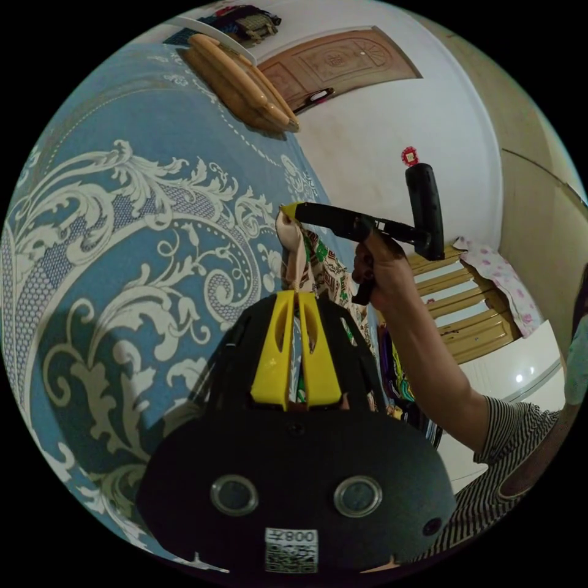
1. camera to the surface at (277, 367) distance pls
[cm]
7.2 cm
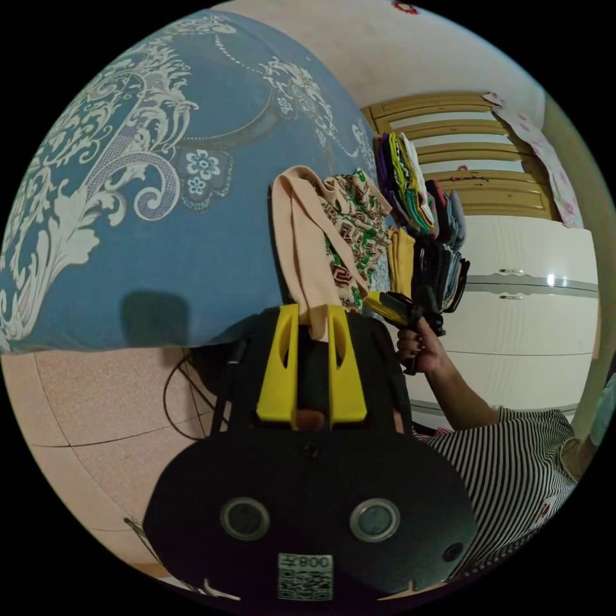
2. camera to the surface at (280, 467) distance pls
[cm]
4.2 cm
